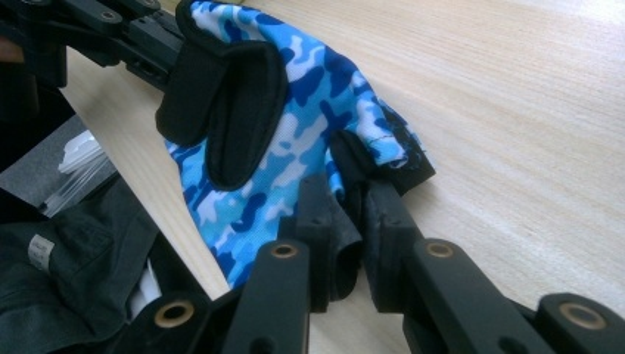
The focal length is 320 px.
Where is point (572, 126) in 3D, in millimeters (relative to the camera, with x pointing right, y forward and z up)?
(95, 116, 19)

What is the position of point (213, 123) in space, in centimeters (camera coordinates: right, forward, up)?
(-3.5, 11.4, 1.9)

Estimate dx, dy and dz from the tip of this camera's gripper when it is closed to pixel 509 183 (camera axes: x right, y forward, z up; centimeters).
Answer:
(6.2, 0.2, 0.4)

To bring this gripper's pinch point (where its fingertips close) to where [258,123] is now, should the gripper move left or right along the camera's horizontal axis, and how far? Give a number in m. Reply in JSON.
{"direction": "left", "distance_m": 0.025}

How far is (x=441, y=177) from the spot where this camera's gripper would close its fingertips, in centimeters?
4.3

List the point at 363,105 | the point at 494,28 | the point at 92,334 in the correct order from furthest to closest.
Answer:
the point at 92,334 → the point at 494,28 → the point at 363,105

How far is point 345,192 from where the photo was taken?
0.09 metres

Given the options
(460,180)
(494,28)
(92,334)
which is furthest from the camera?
(92,334)

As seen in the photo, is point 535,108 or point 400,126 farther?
point 535,108

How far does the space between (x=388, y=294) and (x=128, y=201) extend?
0.960ft

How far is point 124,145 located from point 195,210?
0.339 ft

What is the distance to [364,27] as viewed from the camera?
0.575 ft

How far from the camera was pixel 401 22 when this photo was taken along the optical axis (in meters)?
0.17

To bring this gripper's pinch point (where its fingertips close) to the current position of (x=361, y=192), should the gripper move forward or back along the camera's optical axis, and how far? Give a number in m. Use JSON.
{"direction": "back", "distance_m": 0.024}

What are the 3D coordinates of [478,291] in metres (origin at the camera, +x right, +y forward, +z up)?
(0.029, 0.056, -0.020)

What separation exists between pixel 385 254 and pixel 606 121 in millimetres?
104

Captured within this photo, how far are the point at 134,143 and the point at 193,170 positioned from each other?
0.09m

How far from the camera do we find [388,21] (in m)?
0.17

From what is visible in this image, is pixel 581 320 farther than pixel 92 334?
No

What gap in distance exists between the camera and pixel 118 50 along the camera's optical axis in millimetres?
129

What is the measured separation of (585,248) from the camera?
3.85 inches

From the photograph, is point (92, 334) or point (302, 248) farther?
point (92, 334)

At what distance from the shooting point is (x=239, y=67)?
0.334 ft

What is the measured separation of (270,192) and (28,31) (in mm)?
108

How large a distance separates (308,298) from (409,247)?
1.02 inches

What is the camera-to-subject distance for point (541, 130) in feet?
0.39

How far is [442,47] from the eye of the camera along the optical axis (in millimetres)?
152
